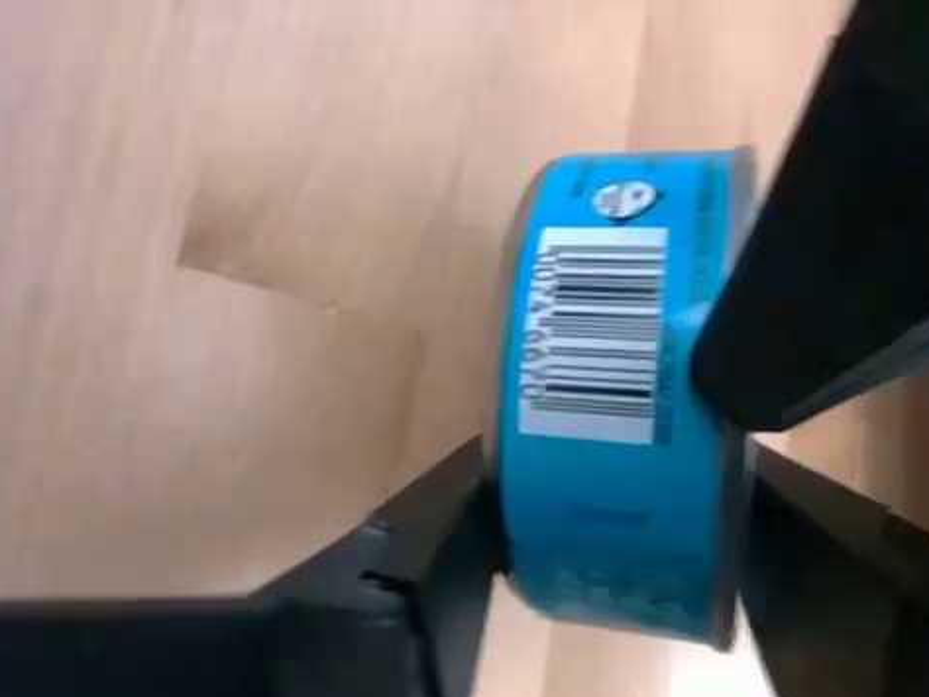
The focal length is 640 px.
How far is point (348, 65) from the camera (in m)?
0.124
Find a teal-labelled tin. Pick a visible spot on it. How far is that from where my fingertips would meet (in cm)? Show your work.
Where the fingertips would meet: pixel (602, 463), depth ≈ 10.9 cm
Teal-labelled tin: pixel (617, 454), depth ≈ 8.1 cm
Ahead = object depth - fingertip depth = 8.1 - 10.9 = -2.8 cm
Right of the fingertips ≈ -0.1 cm
Down from the fingertips ≈ -0.6 cm
Straight-line distance = sqrt(ahead^2 + right^2 + down^2) = sqrt((-2.8)^2 + (-0.1)^2 + (-0.6)^2) = 2.9 cm
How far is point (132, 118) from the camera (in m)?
0.102
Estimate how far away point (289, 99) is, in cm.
11.7
